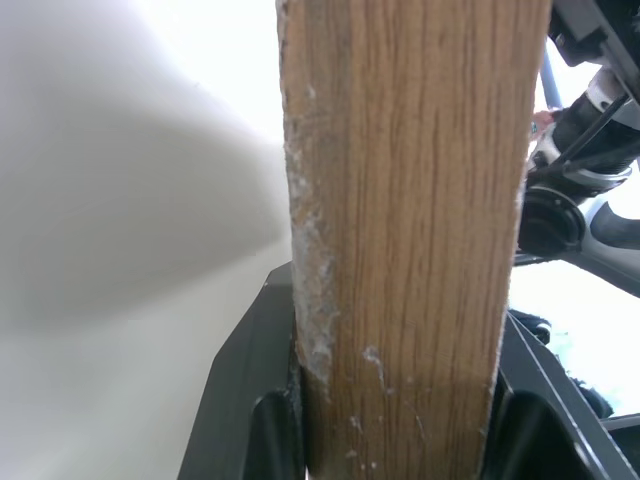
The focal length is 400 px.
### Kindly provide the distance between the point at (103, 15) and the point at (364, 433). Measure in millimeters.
144 millimeters

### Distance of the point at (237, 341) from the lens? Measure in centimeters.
6.8 centimeters

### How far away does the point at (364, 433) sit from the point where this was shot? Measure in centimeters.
6.1 centimeters

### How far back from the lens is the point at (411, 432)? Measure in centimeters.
6.1 centimeters

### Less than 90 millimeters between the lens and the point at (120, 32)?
nope

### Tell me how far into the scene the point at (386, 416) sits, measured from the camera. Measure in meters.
0.060 meters

